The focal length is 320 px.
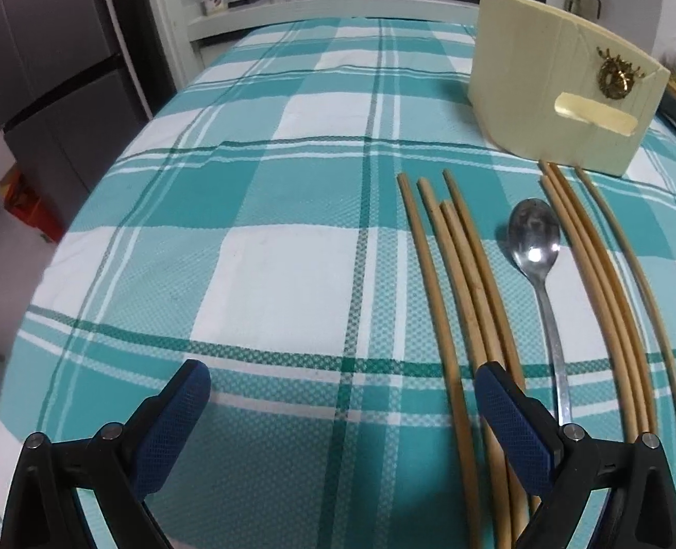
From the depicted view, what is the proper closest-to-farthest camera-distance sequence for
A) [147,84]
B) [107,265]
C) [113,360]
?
[113,360], [107,265], [147,84]

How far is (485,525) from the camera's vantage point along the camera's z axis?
87 mm

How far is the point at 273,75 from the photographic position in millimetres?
324

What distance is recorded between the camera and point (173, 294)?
0.524 ft

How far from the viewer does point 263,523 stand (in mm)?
95

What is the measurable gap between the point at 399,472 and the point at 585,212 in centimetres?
19.8

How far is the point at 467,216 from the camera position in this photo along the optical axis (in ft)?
0.57

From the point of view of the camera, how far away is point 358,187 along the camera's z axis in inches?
7.71

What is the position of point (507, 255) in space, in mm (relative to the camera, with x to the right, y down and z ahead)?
(95, -10, 160)

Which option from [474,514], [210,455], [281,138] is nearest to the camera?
[474,514]

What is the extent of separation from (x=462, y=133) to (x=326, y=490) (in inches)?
10.21

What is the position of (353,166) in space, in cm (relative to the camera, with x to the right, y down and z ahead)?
(1.1, -7.4, 20.9)

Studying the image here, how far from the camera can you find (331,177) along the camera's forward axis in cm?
20.3

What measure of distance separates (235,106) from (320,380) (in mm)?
281

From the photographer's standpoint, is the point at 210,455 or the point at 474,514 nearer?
the point at 474,514

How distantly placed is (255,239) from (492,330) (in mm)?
134

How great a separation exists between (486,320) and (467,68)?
0.35m

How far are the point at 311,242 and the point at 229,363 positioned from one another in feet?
0.25

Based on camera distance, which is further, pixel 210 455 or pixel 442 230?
pixel 442 230

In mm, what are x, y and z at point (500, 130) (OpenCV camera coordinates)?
(128, -114, 209)

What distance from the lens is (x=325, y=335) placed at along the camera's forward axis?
142mm

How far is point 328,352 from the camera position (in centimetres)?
13.7

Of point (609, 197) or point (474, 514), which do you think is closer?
point (474, 514)
